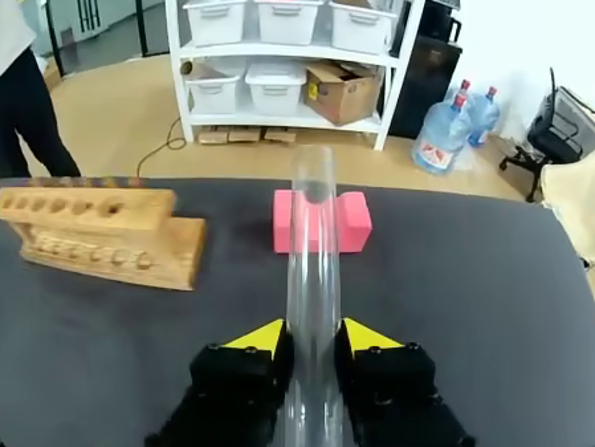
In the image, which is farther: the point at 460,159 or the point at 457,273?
the point at 460,159

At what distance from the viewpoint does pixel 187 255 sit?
0.226m

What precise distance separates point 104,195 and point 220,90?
1.357 m

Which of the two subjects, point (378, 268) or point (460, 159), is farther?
point (460, 159)

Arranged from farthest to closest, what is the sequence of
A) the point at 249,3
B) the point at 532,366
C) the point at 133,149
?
the point at 133,149, the point at 249,3, the point at 532,366

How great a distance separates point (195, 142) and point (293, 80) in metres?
0.691

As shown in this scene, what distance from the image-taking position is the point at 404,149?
63.62 inches

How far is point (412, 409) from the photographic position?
0.060 metres

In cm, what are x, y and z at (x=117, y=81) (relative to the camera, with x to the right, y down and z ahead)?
(-190.6, -143.9, 218.3)

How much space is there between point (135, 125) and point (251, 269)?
1.970 m

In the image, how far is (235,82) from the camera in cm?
128.8

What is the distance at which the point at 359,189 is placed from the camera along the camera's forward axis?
0.311 m

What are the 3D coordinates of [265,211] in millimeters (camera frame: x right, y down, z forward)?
(-32, -12, 280)

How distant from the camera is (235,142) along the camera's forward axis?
5.121 feet

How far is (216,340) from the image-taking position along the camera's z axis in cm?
20.0

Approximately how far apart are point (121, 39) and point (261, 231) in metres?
3.783

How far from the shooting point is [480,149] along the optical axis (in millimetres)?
1722

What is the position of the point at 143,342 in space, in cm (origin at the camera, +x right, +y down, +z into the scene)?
(-12.8, 9.7, 19.0)

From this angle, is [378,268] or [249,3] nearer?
[378,268]

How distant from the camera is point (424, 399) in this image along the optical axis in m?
0.063

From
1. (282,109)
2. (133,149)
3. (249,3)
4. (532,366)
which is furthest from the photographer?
(133,149)

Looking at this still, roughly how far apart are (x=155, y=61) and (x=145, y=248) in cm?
325.9

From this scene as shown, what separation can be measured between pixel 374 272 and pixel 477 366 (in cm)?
13.5
